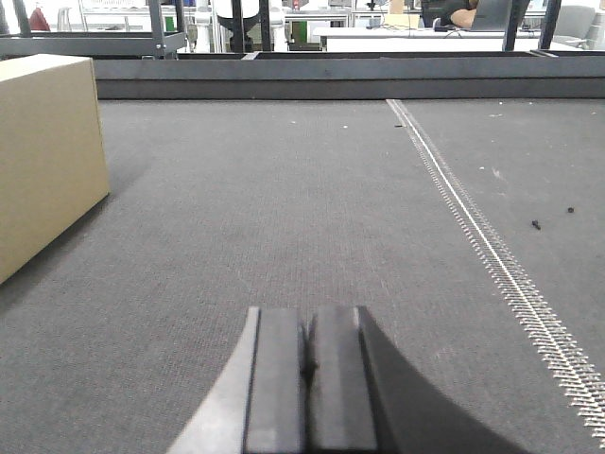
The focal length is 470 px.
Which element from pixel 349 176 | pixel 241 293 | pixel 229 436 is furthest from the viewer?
pixel 349 176

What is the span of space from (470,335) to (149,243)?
0.290 m

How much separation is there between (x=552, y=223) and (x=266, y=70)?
639mm

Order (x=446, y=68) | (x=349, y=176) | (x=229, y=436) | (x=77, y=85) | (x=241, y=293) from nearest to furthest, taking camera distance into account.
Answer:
(x=229, y=436), (x=241, y=293), (x=77, y=85), (x=349, y=176), (x=446, y=68)

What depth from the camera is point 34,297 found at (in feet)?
1.208

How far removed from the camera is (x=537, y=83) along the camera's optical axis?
892 mm

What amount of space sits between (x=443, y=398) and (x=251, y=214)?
426mm

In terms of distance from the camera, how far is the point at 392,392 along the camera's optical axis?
78mm

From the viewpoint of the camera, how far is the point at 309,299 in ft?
1.189

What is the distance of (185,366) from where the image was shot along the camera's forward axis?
0.300 metres

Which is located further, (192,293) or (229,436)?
(192,293)

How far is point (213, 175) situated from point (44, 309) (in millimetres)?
285

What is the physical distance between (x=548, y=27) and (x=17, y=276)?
5.407 feet

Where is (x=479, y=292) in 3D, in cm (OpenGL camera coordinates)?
(13.8, -6.4, -36.7)

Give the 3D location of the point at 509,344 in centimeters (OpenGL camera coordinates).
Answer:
(13.8, -8.9, -31.5)

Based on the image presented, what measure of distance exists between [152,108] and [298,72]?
11.48 inches

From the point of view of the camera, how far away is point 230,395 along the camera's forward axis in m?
0.081

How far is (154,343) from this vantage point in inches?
12.58

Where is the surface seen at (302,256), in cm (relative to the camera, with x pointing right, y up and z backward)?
(0.0, -4.1, -41.9)

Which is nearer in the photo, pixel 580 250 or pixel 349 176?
pixel 580 250

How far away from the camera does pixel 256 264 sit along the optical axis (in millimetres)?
409

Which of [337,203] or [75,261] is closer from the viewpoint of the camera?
[75,261]

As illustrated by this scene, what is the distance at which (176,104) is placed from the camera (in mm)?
933
